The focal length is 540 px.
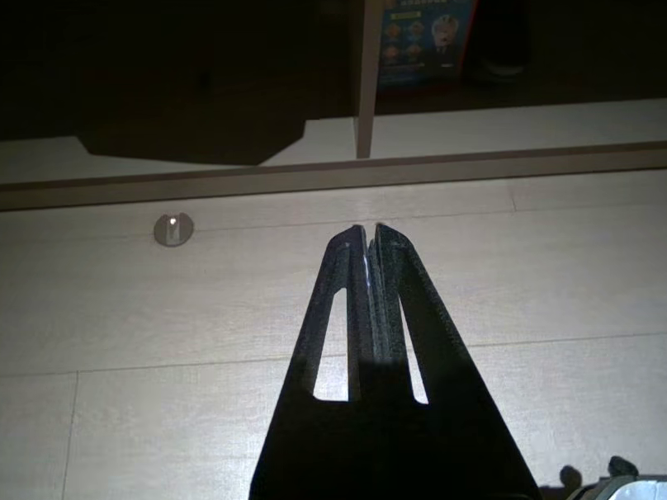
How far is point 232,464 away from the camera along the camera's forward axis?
25.96 inches

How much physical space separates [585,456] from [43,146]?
0.842m

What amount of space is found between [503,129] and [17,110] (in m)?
0.714

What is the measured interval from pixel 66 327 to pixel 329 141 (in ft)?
1.480

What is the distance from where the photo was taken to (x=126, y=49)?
84.0 cm

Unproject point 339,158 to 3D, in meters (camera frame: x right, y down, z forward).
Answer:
(0.009, -0.126, 0.748)

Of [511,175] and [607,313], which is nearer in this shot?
[607,313]

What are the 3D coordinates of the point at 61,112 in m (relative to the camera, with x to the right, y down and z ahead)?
(-0.404, -0.204, 0.792)

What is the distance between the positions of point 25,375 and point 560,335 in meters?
0.725

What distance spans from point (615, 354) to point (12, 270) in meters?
0.852

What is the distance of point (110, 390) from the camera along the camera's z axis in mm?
700

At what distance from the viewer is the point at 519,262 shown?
0.768m

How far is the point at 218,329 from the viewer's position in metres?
0.732

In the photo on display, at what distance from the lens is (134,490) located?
0.649 m

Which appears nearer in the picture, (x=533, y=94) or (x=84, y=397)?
(x=84, y=397)

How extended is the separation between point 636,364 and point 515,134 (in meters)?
0.348

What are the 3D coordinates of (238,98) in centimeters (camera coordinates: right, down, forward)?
(-13.9, -22.3, 79.5)

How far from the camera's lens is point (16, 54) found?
2.765 ft

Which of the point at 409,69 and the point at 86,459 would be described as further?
the point at 409,69

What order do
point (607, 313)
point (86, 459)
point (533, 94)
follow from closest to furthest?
1. point (86, 459)
2. point (607, 313)
3. point (533, 94)

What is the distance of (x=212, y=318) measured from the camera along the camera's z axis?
0.739 m

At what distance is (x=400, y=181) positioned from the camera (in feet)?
2.643

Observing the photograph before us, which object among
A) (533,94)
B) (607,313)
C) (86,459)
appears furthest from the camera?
(533,94)
